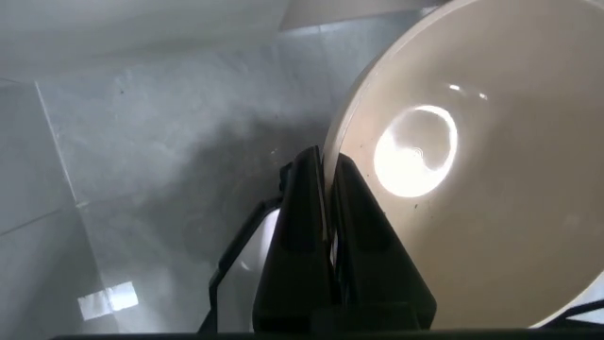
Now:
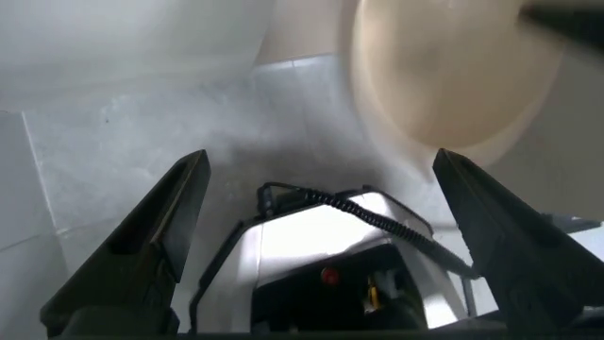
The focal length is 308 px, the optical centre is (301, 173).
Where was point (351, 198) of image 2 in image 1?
hidden
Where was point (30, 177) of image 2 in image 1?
[47, 150]
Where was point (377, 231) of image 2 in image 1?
hidden
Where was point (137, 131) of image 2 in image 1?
[153, 103]
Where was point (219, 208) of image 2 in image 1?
[238, 184]
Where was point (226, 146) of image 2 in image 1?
[245, 120]
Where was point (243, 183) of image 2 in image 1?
[263, 159]
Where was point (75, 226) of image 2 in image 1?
[94, 200]
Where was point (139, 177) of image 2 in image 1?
[156, 151]
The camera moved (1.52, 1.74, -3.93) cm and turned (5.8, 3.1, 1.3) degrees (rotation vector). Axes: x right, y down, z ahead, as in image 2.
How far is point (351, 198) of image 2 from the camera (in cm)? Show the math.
In image 1: hidden, so can't triangulate
Depth ≈ 50.0 cm
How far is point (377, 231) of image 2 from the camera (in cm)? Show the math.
In image 1: hidden, so can't triangulate
Depth ≈ 51.9 cm
